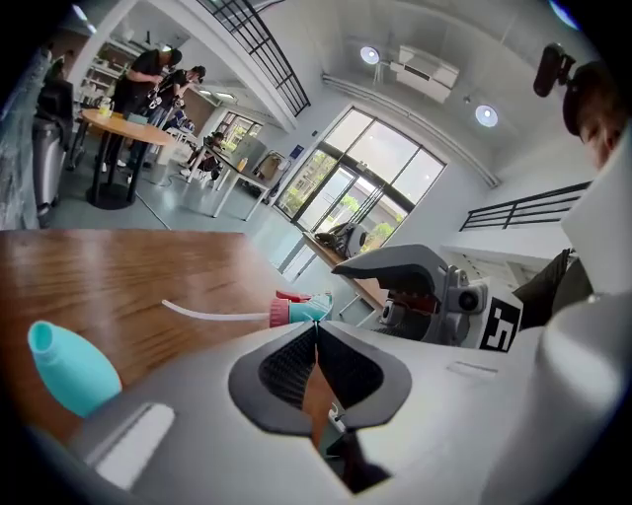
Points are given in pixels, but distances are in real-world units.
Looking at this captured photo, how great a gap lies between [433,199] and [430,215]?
1.424ft

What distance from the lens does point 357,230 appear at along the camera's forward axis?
5.213 ft

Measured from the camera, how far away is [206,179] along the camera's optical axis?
8.961 ft

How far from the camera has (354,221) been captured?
4.042 meters

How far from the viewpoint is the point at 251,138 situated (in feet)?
12.941

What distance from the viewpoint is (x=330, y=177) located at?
4.125 meters

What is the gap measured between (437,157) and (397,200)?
6.192 ft

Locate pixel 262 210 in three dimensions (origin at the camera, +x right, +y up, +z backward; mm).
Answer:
(-1349, 947, -3589)

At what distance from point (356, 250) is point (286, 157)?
3982mm

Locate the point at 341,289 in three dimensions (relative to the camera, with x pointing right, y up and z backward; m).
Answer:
(0.522, -0.853, -2.960)

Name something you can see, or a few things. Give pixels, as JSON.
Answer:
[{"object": "teal spray bottle", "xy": [68, 364]}]

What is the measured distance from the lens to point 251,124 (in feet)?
14.269

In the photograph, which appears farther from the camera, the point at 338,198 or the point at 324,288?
the point at 338,198

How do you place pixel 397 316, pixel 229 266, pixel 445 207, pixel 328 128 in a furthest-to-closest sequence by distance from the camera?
pixel 328 128 → pixel 445 207 → pixel 229 266 → pixel 397 316

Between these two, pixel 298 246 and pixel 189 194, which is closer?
pixel 298 246

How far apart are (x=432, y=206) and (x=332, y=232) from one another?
3312 mm

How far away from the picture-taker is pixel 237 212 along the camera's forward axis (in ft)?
8.325

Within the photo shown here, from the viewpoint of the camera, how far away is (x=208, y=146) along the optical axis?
5.896 feet
